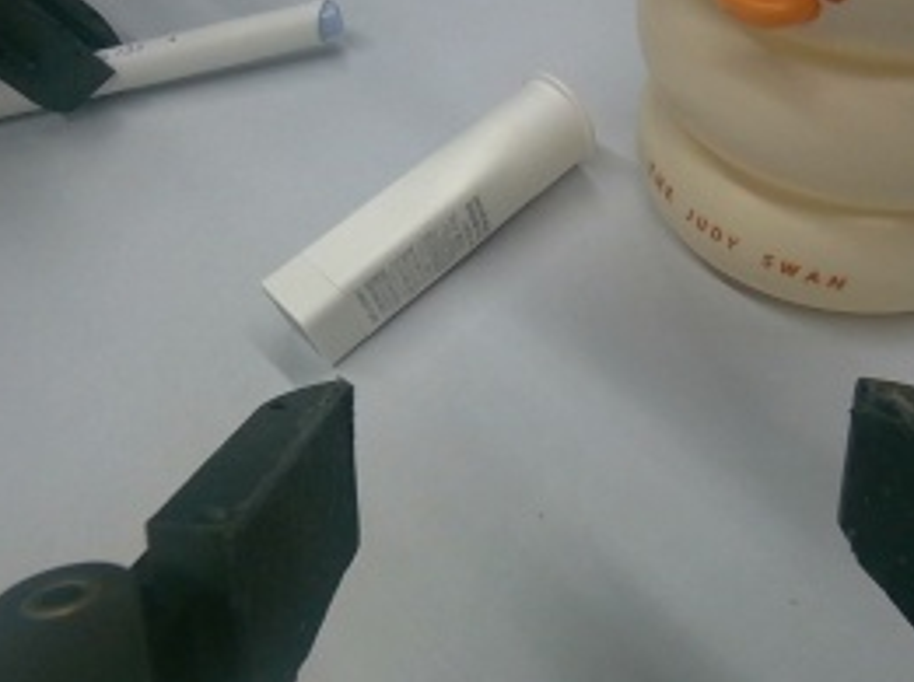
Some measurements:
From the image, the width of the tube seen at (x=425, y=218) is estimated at 0.9 in.
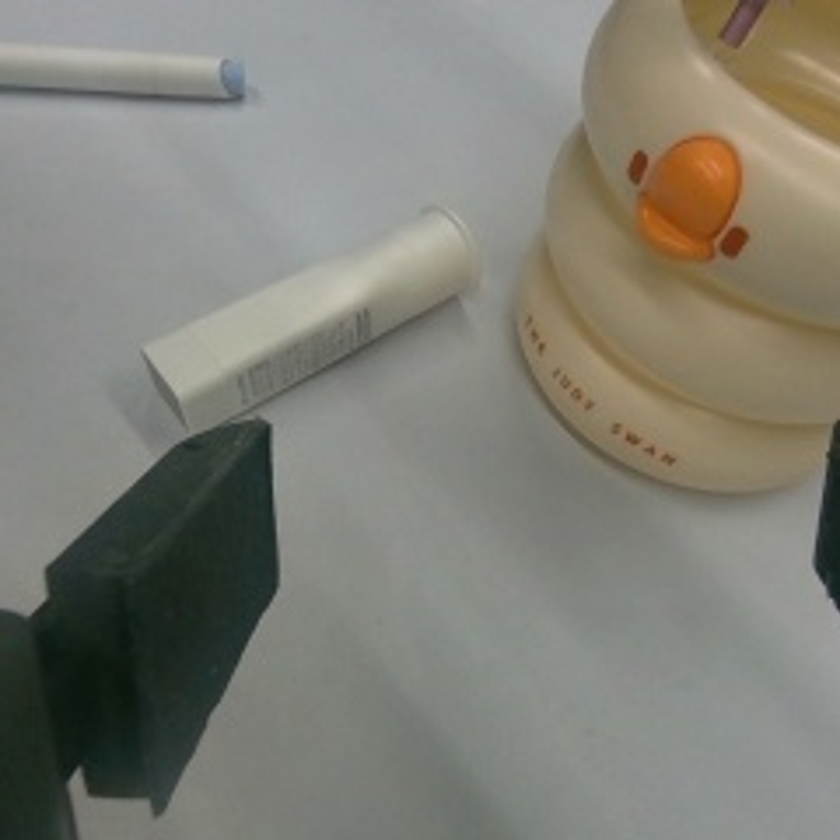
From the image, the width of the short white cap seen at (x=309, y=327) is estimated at 1.0 in.
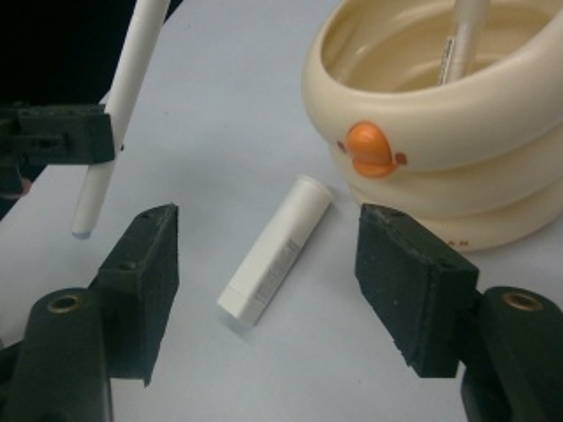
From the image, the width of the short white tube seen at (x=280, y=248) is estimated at 1.0 in.
